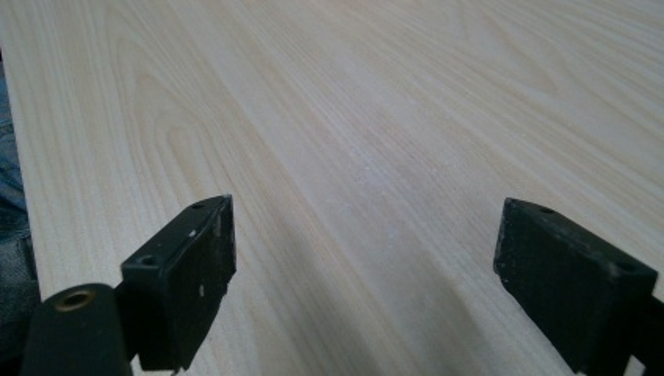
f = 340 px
How far from the camera would you say the surface at x=63, y=39 is? No need to be exact. Reply in plain English.
Estimated at 8 in.

Which of these is closer to the viewer: the surface at x=166, y=72 or the surface at x=494, y=262? Reply in plain English.
It looks like the surface at x=494, y=262 is nearer.

Which lies at the greater depth: the surface at x=495, y=263 or the surface at x=655, y=154? Reply in plain English.
The surface at x=655, y=154 is further.

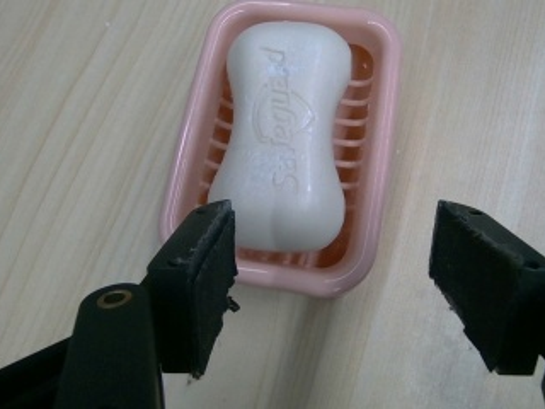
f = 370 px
How far from the camera would you say the surface at x=48, y=60 is? No need to be exact. Reply in plain English.
Estimated at 8 in.

Which of these is closer to the viewer: the surface at x=220, y=41 or the surface at x=254, y=215? Reply in plain English.
It looks like the surface at x=254, y=215 is nearer.

Which lies at the greater depth: the surface at x=317, y=108 or the surface at x=411, y=65? Reply in plain English.
The surface at x=411, y=65 is further.

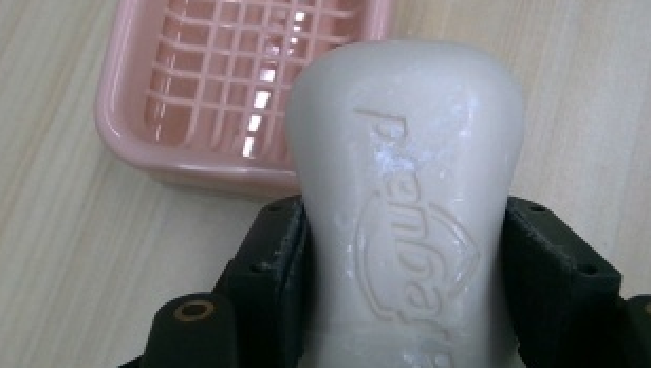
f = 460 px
How far from the camera would you say the surface at x=354, y=316 is? No need to be exact. Reply in plain English.
Estimated at 3 in.

Which of these is closer to the viewer: the surface at x=392, y=193 or the surface at x=191, y=191? Reply in plain English.
It looks like the surface at x=392, y=193 is nearer.

Which lies at the greater depth: the surface at x=354, y=204 or the surface at x=75, y=98? Reply in plain English.
The surface at x=75, y=98 is further.

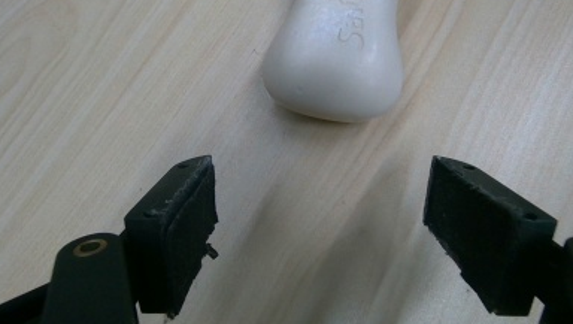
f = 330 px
How far from the camera would you say the surface at x=433, y=263 is? No need to be exact. Reply in plain English.
Estimated at 5 in.

Which of these is closer to the viewer: the surface at x=269, y=76 or the surface at x=188, y=182? Reply in plain English.
It looks like the surface at x=188, y=182 is nearer.

Which lies at the greater depth: the surface at x=555, y=208 or the surface at x=2, y=169? Reply in plain English.
The surface at x=2, y=169 is further.

